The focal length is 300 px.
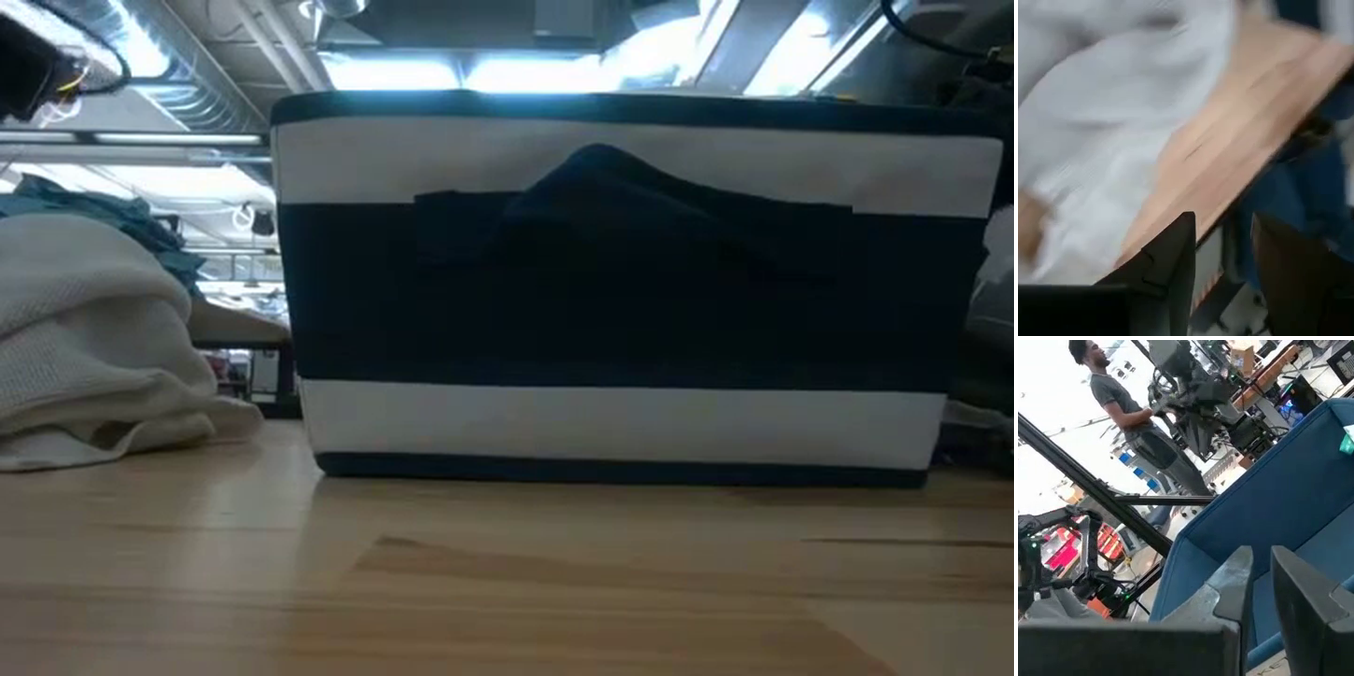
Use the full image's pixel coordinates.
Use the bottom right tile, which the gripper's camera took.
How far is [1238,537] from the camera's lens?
1.406ft

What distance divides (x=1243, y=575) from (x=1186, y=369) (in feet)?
1.916

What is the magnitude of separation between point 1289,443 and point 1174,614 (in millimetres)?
360

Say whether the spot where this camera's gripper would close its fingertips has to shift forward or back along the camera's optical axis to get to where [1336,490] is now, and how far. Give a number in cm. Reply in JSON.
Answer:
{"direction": "forward", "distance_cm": 27.3}

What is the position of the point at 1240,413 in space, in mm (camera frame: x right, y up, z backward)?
(125, 216, -671)

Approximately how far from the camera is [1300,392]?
8.762ft

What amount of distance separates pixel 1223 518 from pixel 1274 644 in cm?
27.9

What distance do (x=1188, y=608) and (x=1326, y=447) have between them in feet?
1.205

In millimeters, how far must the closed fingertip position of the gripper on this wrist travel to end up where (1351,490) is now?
334

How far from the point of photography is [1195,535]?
440mm

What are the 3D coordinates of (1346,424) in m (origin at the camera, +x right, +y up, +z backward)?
(0.194, 0.102, -0.338)

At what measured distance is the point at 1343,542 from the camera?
13.78 inches

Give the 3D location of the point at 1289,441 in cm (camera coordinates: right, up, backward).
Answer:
(13.5, 8.7, -37.6)

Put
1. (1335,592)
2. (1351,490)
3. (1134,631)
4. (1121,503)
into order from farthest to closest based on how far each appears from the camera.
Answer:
(1121,503), (1351,490), (1335,592), (1134,631)

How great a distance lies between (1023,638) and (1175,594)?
0.310 meters

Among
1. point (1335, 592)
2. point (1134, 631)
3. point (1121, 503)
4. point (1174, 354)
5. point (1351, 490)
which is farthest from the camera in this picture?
point (1121, 503)

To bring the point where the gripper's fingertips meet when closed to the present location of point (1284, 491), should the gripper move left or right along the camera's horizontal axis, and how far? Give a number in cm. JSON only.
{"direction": "right", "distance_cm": 10.6}

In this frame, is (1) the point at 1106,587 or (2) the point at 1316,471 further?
(1) the point at 1106,587

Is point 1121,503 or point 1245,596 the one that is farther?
point 1121,503

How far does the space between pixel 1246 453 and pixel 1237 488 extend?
1.075 feet

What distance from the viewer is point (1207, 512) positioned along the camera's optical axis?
42.9cm

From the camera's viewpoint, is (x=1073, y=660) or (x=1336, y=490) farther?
(x=1336, y=490)

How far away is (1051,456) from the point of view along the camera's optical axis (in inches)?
30.34

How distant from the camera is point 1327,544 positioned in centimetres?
37.2

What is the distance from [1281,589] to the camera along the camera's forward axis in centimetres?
8.9

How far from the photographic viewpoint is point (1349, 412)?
0.309 metres

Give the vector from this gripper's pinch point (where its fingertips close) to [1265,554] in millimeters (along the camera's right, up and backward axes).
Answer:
(89, -50, -323)
